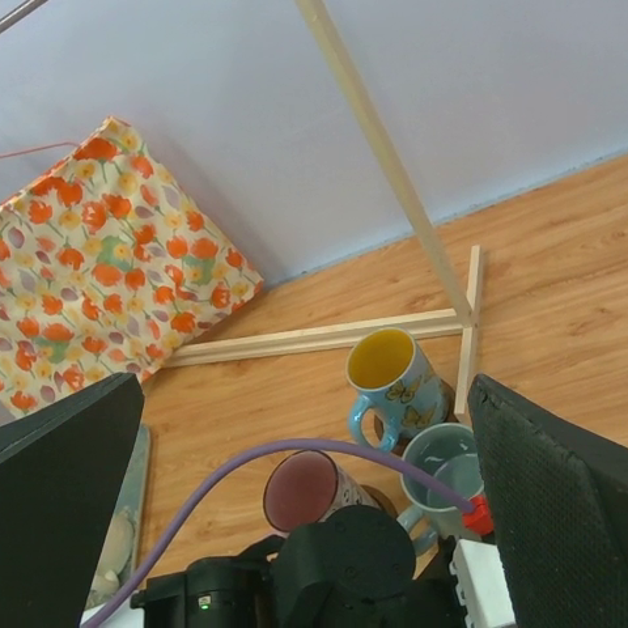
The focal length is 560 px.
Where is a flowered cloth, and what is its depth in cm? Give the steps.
Location: (92, 274)
Edges: (19, 192), (134, 372)
Span in the image = √((134 - 19)² + (372 - 192)²) = 214 px
Real span ≈ 33.1 cm
Distance = focal length · real span / span in the image = 560 · 33.1 / 214 = 86.6 cm
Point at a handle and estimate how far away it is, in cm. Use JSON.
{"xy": [361, 406], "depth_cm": 60.7}
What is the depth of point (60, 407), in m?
0.11
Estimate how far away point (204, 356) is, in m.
0.97
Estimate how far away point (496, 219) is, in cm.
85.4
